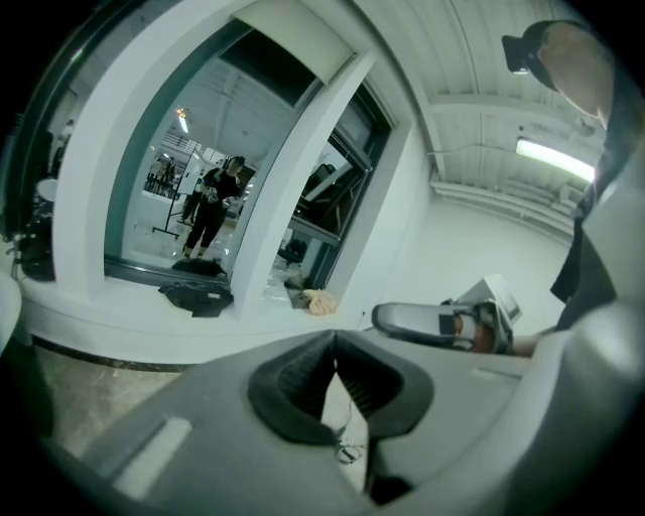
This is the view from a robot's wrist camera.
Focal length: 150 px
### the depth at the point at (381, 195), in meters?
1.22 m

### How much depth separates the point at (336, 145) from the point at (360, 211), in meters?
0.29 m

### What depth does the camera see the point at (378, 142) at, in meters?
1.33 m

